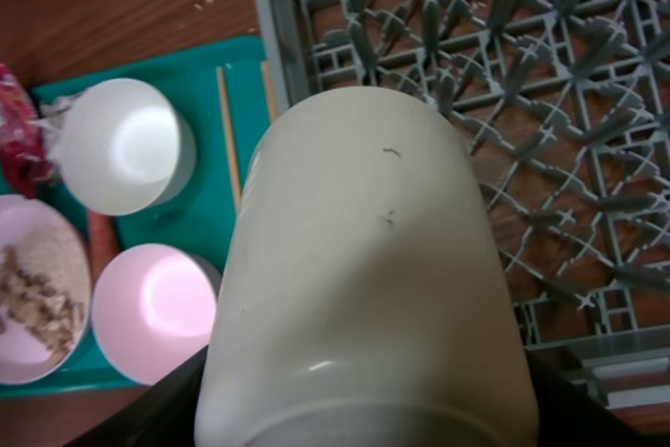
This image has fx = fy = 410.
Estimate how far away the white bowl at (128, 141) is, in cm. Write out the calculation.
Actual size: about 12.1 cm
Edge pixels: (61, 167), (186, 123)
Size in pixels = sqrt((186 - 61)^2 + (167 - 123)^2) = 133 px
Depth = focal length * actual size / size in pixels = 410 * 12.1 / 133 = 37.3 cm
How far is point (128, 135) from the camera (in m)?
0.387
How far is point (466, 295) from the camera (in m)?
0.071
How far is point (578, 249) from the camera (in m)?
0.322
